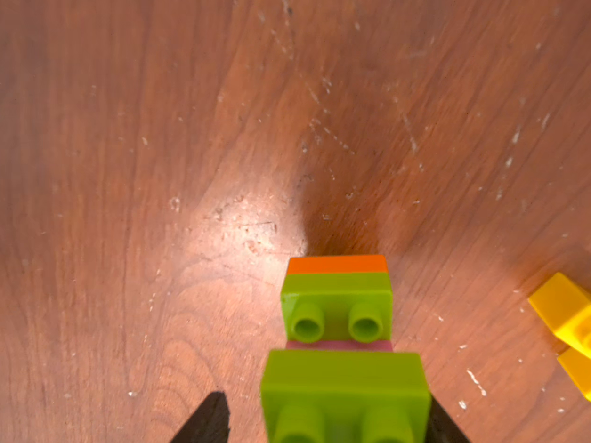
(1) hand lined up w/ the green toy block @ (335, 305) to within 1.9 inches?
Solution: yes
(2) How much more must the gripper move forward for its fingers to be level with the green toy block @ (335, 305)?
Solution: That'd be 0.015 meters.
